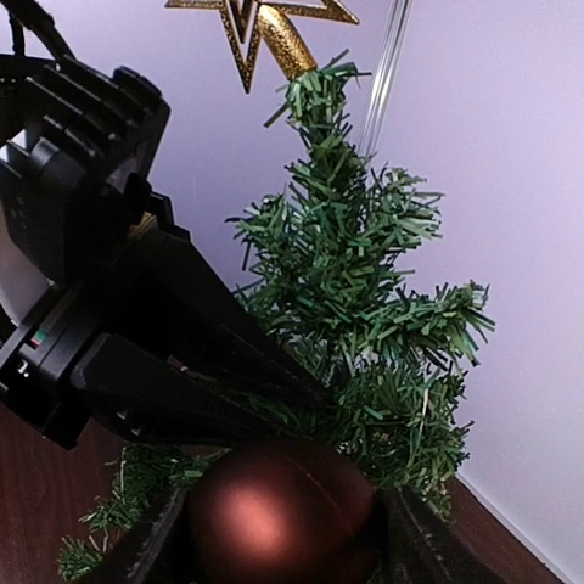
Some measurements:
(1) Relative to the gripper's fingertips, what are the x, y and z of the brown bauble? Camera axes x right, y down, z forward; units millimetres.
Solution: (-2, -11, -20)
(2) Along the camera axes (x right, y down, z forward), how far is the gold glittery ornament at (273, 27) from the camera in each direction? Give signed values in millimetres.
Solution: (-3, -87, 118)
